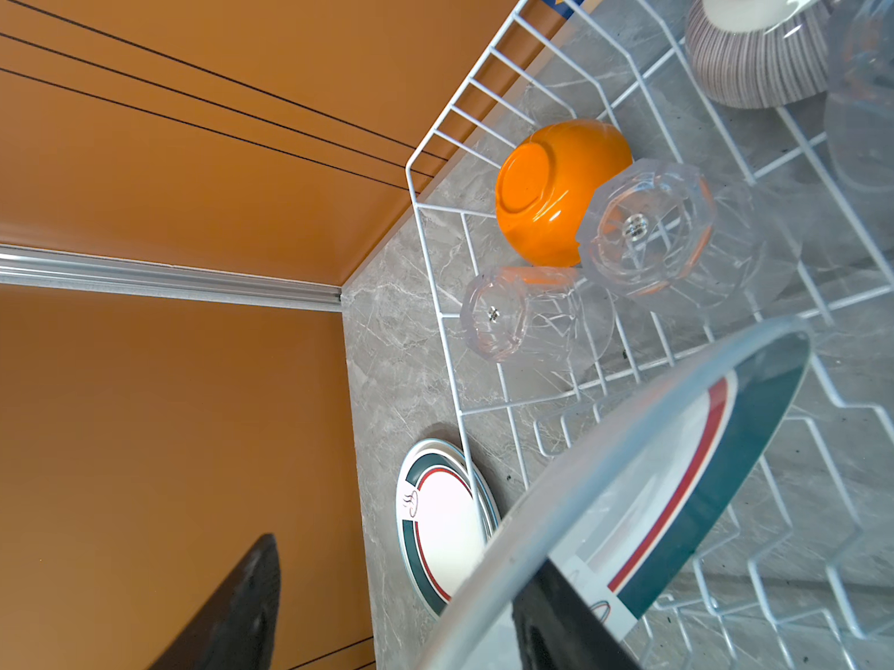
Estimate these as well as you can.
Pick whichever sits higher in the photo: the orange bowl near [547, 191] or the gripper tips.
The orange bowl near [547, 191] is higher in the photo.
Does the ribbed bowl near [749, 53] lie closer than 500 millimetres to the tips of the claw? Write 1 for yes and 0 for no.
1
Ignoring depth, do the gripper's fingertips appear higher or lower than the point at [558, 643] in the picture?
In the picture, the gripper's fingertips appear higher than the point at [558, 643].
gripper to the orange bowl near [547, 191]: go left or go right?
Right, I think.
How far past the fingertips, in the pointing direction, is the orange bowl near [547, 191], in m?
Roughly 0.248 metres ahead of the tips.
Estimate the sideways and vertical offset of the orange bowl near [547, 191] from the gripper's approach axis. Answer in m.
Shift 0.122 metres to the right and 0.046 metres up.
